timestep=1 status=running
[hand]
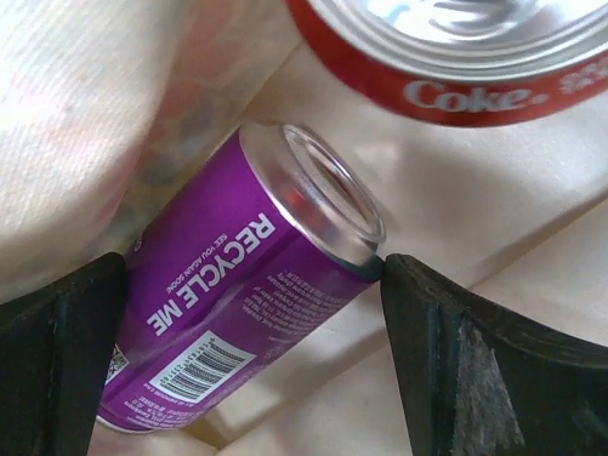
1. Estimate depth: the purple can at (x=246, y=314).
About 13 centimeters.
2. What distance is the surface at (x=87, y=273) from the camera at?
About 12 centimeters.
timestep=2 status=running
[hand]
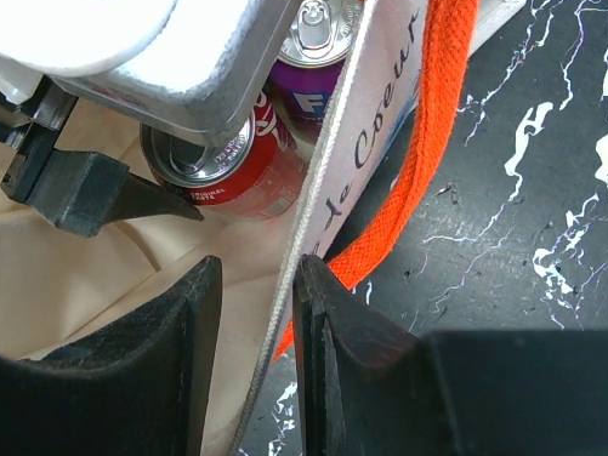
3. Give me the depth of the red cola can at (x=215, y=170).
About 21 centimeters.
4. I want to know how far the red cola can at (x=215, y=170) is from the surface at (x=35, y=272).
About 10 centimeters.
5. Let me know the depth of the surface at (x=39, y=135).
About 16 centimeters.
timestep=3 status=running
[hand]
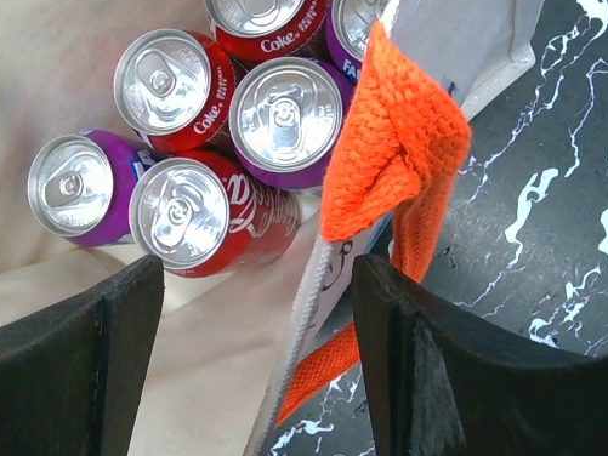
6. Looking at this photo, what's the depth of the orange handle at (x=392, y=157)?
About 8 centimeters.
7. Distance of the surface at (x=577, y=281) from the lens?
About 30 centimeters.
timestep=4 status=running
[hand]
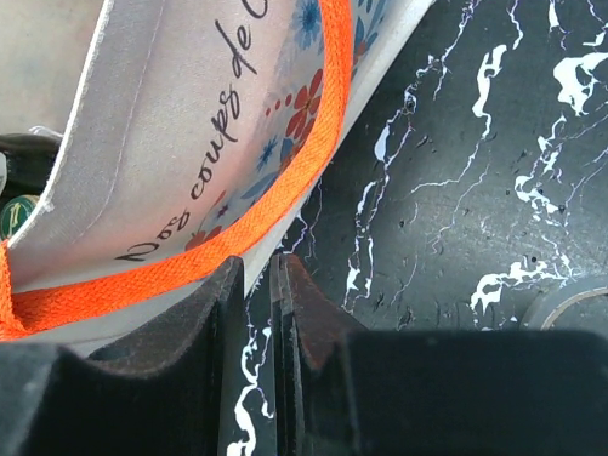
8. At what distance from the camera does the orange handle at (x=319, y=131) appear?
About 23 centimeters.
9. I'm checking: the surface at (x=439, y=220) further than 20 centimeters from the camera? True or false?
True.
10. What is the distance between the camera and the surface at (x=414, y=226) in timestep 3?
About 13 centimeters.
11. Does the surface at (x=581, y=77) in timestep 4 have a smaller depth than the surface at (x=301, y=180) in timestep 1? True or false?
False.
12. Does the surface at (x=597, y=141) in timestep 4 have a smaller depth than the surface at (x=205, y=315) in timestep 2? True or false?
False.
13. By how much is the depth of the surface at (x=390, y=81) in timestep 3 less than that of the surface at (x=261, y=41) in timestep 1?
10 centimeters.
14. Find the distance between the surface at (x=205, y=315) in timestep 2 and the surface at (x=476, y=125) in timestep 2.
About 25 centimeters.
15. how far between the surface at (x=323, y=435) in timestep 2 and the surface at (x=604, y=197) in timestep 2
About 28 centimeters.
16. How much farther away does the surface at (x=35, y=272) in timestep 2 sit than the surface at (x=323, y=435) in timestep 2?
About 13 centimeters.
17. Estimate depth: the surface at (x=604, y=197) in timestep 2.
About 30 centimeters.
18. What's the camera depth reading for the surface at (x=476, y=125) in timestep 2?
About 31 centimeters.
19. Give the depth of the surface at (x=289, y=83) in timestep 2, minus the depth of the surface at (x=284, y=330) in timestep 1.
9 centimeters.
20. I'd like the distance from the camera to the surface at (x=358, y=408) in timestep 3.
About 33 centimeters.
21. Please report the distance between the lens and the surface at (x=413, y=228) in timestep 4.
About 34 centimeters.
